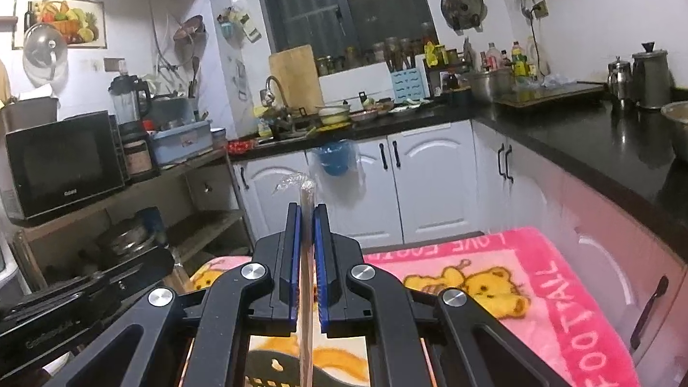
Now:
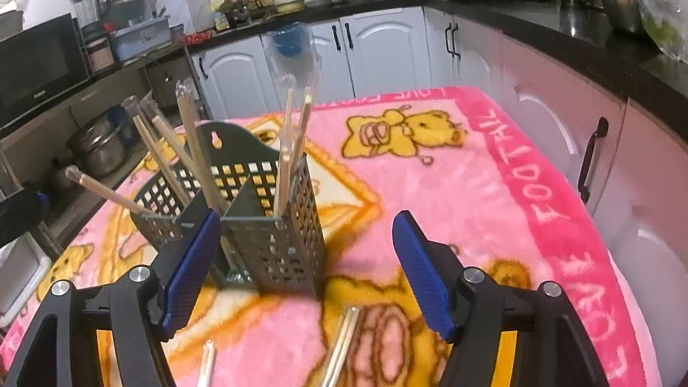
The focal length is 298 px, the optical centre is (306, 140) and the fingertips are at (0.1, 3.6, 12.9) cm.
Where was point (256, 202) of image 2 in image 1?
out of view
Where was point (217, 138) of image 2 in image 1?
[278, 364]
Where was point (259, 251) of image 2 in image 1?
out of view
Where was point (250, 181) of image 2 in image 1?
out of view
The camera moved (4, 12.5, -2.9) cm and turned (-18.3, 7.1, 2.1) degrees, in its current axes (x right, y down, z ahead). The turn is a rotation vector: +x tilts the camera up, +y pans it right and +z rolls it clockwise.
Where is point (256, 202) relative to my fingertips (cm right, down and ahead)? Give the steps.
In image 1: out of view, so can't triangulate
Depth ≈ 29.1 cm
Right of the camera ≈ -5.0 cm
Down from the camera ≈ 6.2 cm
Offset = (right, down, depth) − fingertips = (-5.0, 6.2, 29.1) − (0.1, 3.6, 12.9) = (-5.1, 2.6, 16.2) cm
Would the fingertips close on that exact spot? no
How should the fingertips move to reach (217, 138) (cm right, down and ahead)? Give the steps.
In image 1: (278, 364)
Lens distortion: too large to triangulate
Depth ≈ 28.8 cm
Right of the camera ≈ -8.9 cm
Down from the camera ≈ -0.2 cm
Offset = (right, down, depth) − fingertips = (-8.9, -0.2, 28.8) − (0.1, 3.6, 12.9) = (-9.0, -3.8, 15.9) cm
Would the fingertips close on that exact spot? no
